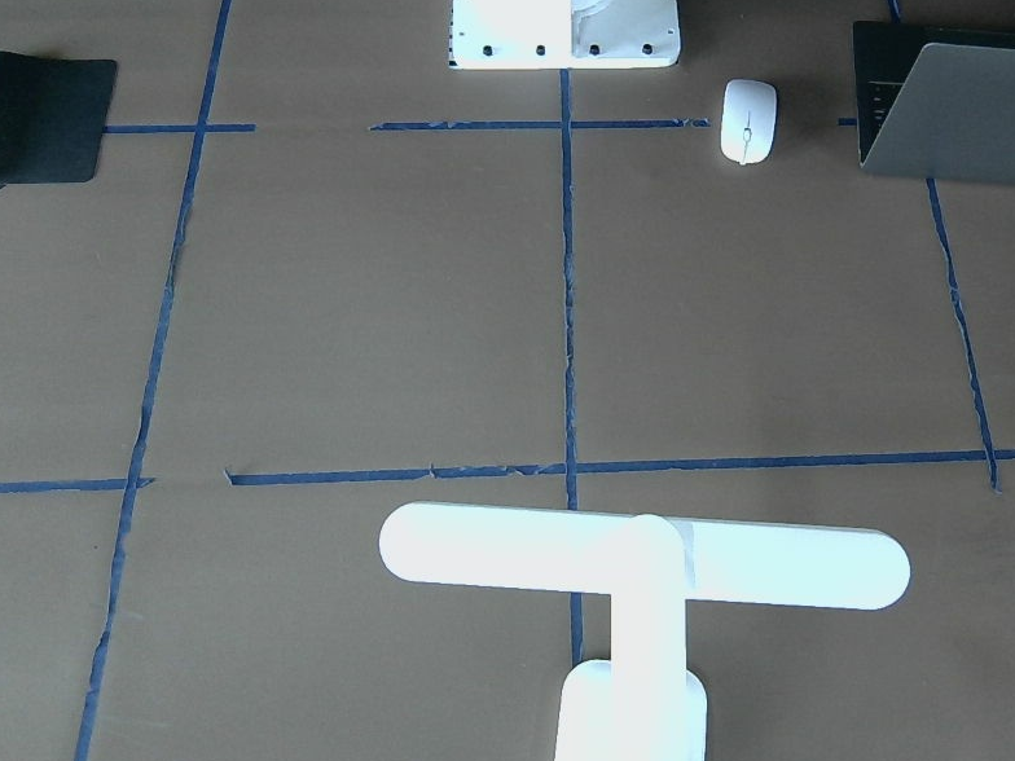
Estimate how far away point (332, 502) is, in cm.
81.5
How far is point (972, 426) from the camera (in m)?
0.875
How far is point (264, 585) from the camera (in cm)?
78.1
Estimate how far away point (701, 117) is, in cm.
101.1
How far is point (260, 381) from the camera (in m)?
0.855
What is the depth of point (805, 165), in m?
0.989
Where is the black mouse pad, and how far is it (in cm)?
(74, 95), 98.3 cm
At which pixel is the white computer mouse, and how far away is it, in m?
(747, 135), 0.973 m
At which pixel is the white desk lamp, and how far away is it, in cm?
(632, 727), 42.5 cm
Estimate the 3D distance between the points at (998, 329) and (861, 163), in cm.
23.1
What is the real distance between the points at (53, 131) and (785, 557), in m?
0.936
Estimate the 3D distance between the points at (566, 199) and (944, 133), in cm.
39.3
